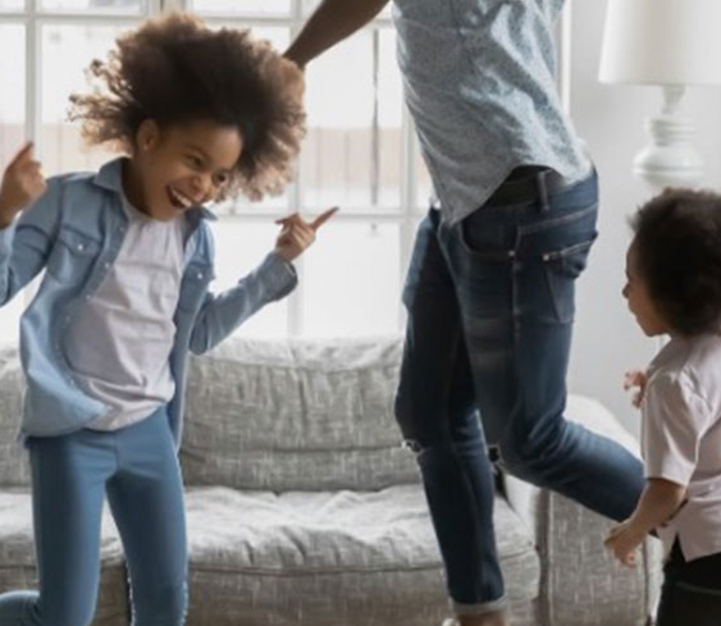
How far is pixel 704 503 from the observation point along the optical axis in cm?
328

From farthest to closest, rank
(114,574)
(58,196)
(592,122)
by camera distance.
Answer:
(592,122)
(114,574)
(58,196)

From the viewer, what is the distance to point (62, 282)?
3229 millimetres

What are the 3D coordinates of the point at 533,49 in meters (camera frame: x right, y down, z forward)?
(0.25, -0.39, 3.49)

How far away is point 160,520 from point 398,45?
2.64 feet

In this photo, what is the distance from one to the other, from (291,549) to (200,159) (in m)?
1.27

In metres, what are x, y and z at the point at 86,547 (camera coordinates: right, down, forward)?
(-0.38, 0.32, 3.27)

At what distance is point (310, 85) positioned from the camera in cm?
522

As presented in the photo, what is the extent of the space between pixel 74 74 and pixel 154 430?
2.02 meters

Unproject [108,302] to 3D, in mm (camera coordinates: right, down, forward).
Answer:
(-344, -14, 3250)

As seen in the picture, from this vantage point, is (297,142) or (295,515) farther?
(295,515)

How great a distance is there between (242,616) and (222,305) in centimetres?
107

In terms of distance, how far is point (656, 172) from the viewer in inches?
193

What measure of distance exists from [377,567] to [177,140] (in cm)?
132

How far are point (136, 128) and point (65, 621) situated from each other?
69 centimetres

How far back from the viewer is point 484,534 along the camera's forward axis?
3.79m

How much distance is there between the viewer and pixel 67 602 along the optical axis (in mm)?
3300

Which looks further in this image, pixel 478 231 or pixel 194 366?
pixel 194 366

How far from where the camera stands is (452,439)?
12.2ft

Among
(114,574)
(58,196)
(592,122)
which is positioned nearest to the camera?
(58,196)

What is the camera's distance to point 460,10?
3.42 m

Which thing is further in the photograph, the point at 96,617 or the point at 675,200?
the point at 96,617

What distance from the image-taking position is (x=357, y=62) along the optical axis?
522cm
